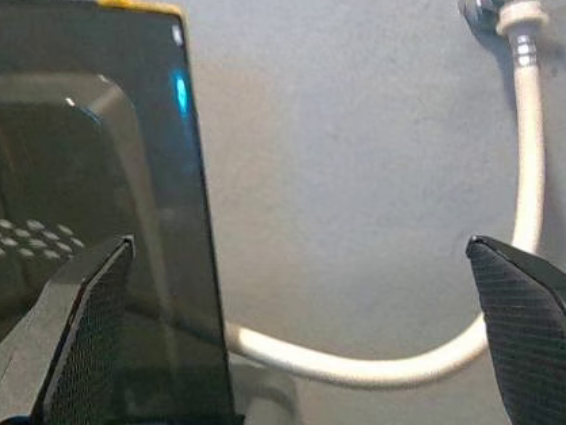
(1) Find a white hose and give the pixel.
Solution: (523,214)
